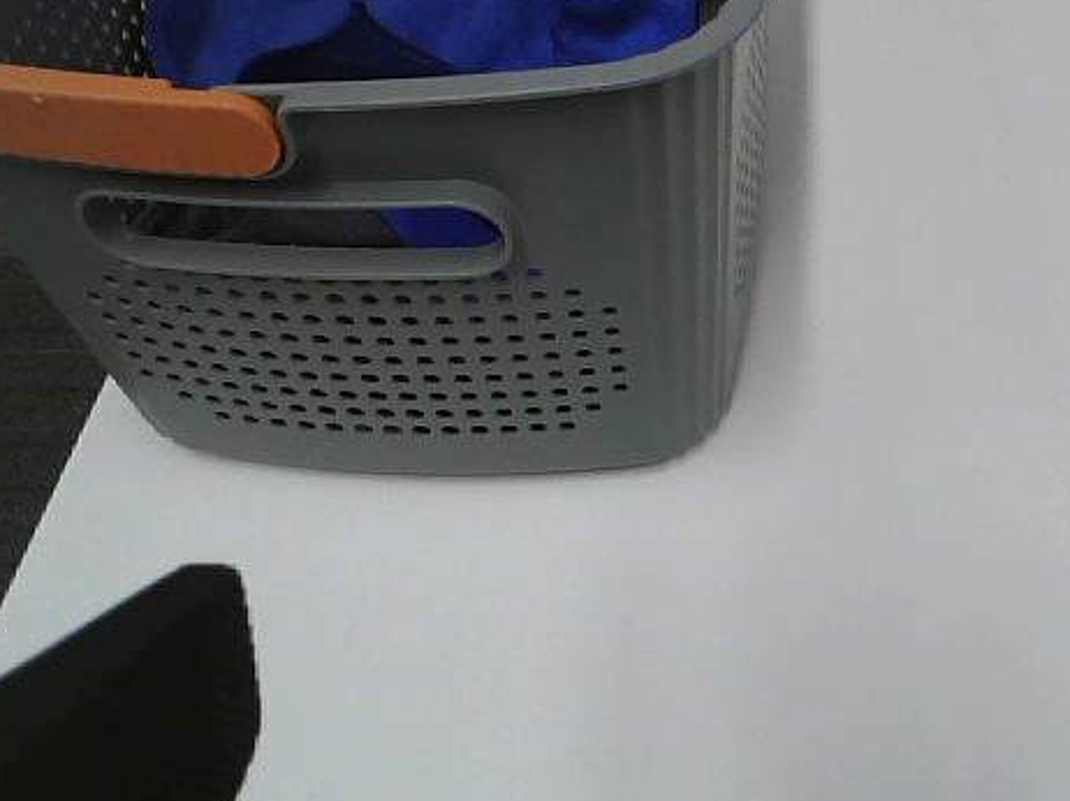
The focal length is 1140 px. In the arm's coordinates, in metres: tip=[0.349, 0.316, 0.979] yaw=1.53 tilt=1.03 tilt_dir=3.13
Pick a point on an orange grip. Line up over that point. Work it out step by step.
Orange grip: pixel (112, 123)
Spot straight below the gripper: below the picture
Offset right in the picture ≈ -0.148 m
Offset up in the picture ≈ 0.166 m
Picture right, in the arm's axes = (cos(yaw), sin(yaw)) = (cos(1.53), sin(1.53)) = (0.041, 0.999)
Picture up, in the arm's axes = (-sin(yaw), cos(yaw)) = (-0.999, 0.041)
Move = offset right · picture right + offset up · picture up = -0.148 · (0.041, 0.999) + 0.166 · (-0.999, 0.041) = (-0.172, -0.141) m
Goal = tip + move = (0.349, 0.316) + (-0.172, -0.141) = (0.177, 0.175) m
Distance to move = √((-0.172)² + (-0.141)²) = 0.222 m
Already lined up (within 0.02 m)? 0.222 ≥ 0.02, so no
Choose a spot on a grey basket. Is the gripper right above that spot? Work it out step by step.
Grey basket: pixel (438, 332)
Spot straight below the gripper: below the picture
Offset right in the picture ≈ -0.088 m
Offset up in the picture ≈ 0.171 m
Picture right, in the arm's axes = (cos(yaw), sin(yaw)) = (cos(1.53), sin(1.53)) = (0.041, 0.999)
Picture up, in the arm's axes = (-sin(yaw), cos(yaw)) = (-0.999, 0.041)
Move = offset right · picture right + offset up · picture up = -0.088 · (0.041, 0.999) + 0.171 · (-0.999, 0.041) = (-0.174, -0.081) m
Goal = tip + move = (0.349, 0.316) + (-0.174, -0.081) = (0.175, 0.235) m
Distance to move = √((-0.174)² + (-0.081)²) = 0.192 m
Lined up (within 0.02 m)? 0.192 ≥ 0.02, so no
